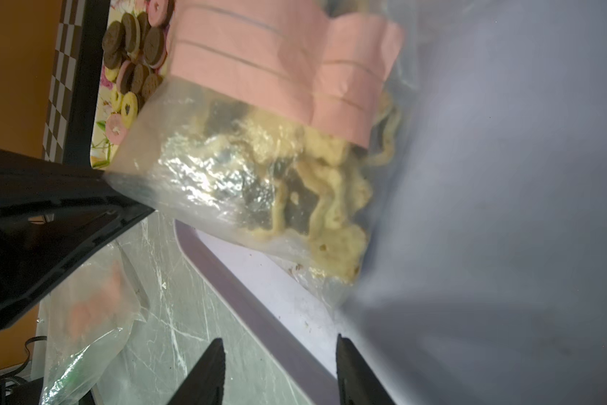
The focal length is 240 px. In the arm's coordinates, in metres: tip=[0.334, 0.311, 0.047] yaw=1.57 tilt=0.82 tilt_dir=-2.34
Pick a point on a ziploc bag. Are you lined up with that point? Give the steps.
Ziploc bag: at (257, 146)
Going straight down, the gripper lands at: (321, 327)
Error right in the image: about 0.005 m (as if seen from straight overhead; perspective puts the point's pixel left of the landing spot)
Error up in the image: about 0.070 m
Image right, in the arm's axes = (cos(yaw), sin(yaw)) = (cos(1.57), sin(1.57)) = (0.001, 1.000)
Image up, in the arm's axes = (-sin(yaw), cos(yaw)) = (-1.000, 0.001)
Move = error right * image right + error up * image up = 0.005 * (0.001, 1.000) + 0.070 * (-1.000, 0.001) = (-0.070, 0.005) m
Target = tip + move = (0.334, 0.311) + (-0.070, 0.005) = (0.264, 0.316) m
Length of the move = sqrt((-0.070)^2 + 0.005^2) = 0.070 m
Lined up (within 0.02 m)? 0.070 >= 0.02, so no
